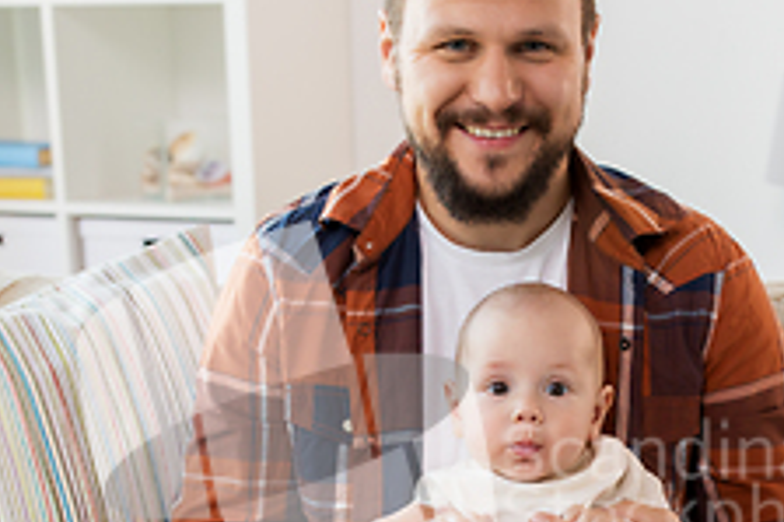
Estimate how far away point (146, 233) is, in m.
3.029
